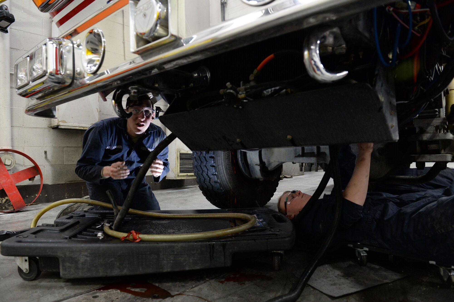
Which is closer: the black rubber hose at (327,238), the black metal skid plate at (290,119)?
1. the black rubber hose
2. the black metal skid plate
2
what's the real distance the black metal skid plate at (290,119) to the black rubber hose at (327,238)
1. 90.2 cm
2. 163.6 cm
3. 296.7 cm
4. 49.7 cm
4
Say the depth of the point at (408,94).
1. 192.2 cm
2. 122.6 cm
2
In three-dimensional space, how far apart are the point at (408,94) and the point at (109,10)?
1. 154.4 cm
2. 67.1 cm
3. 101.8 cm
4. 44.2 cm
3
I'm trying to tell which is farther from the camera, the point at (318,5) or the point at (109,10).
1. the point at (109,10)
2. the point at (318,5)
1
How far away does the point at (245,70) sit from the point where this was shot?
1. 124.0 cm
2. 66.1 cm
3. 232.8 cm
1
